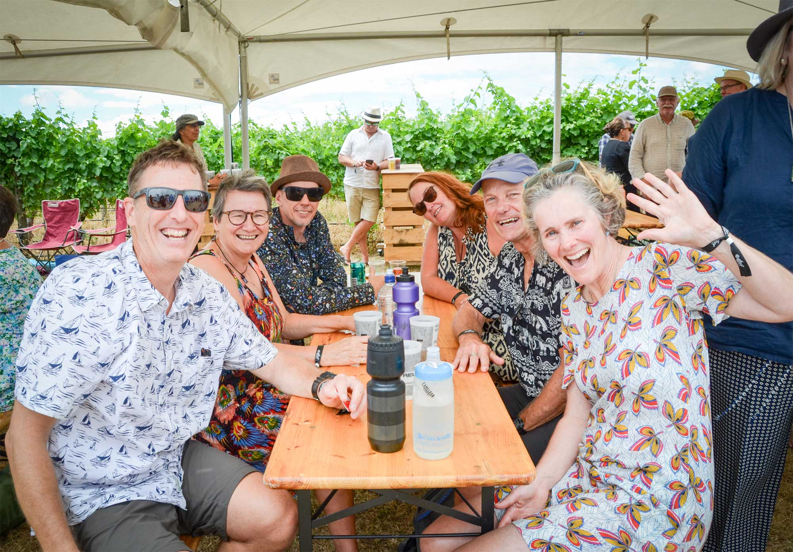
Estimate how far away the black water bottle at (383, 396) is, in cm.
138.8
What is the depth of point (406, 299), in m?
2.11
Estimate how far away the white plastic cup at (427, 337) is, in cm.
194.4
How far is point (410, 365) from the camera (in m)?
1.69
